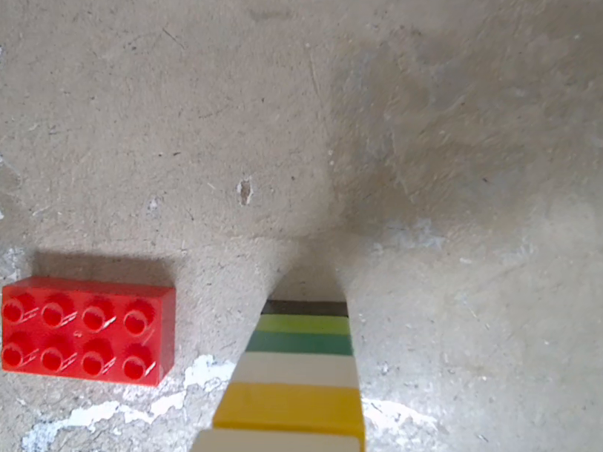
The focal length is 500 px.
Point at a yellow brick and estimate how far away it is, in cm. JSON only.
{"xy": [256, 405], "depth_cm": 11.9}
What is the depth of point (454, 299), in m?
0.190
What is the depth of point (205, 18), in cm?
19.5
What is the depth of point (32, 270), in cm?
21.2
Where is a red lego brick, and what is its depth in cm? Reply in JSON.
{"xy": [78, 328], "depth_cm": 19.1}
